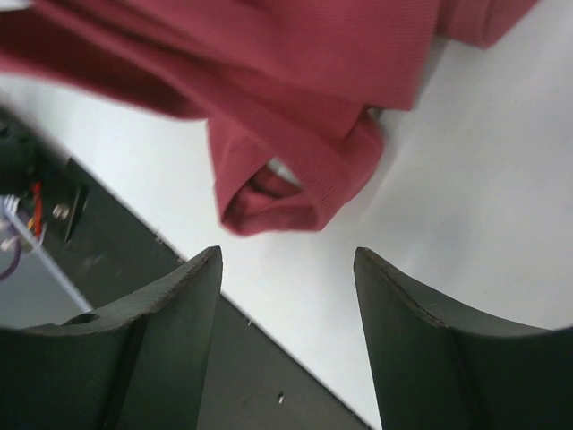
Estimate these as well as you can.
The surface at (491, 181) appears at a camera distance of 173 mm.
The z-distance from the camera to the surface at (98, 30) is 126 mm.
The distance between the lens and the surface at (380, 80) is 166 mm.
